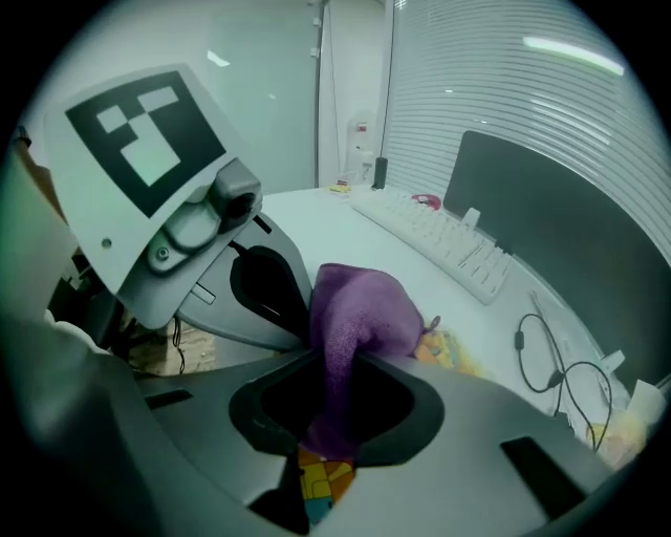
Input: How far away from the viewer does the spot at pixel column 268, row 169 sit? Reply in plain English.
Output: Approximately 125.7 centimeters.
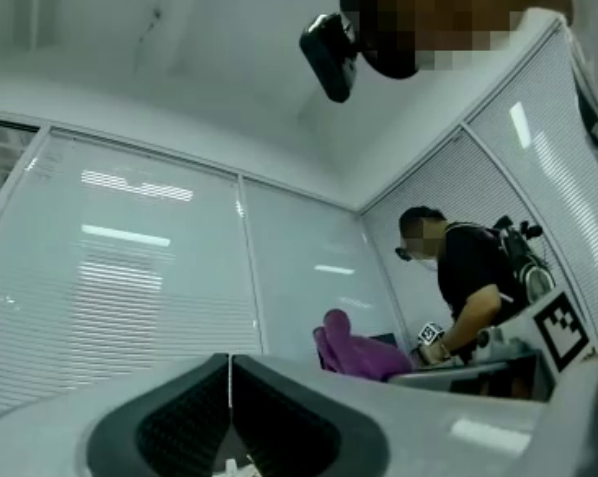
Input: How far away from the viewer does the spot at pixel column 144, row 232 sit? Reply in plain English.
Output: Approximately 101.1 centimeters.
